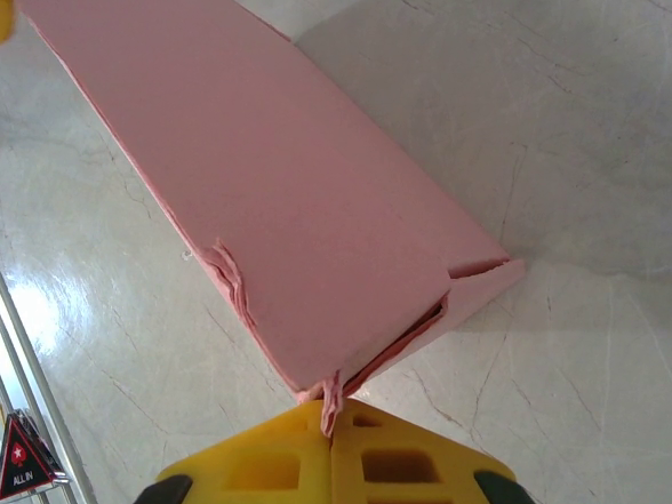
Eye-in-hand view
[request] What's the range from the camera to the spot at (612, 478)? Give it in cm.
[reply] 16
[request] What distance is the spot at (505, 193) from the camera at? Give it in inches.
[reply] 7
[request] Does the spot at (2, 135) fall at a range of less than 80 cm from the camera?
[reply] yes
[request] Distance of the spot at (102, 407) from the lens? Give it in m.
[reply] 0.28
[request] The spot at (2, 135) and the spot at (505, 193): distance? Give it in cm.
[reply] 37
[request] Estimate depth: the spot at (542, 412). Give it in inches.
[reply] 7
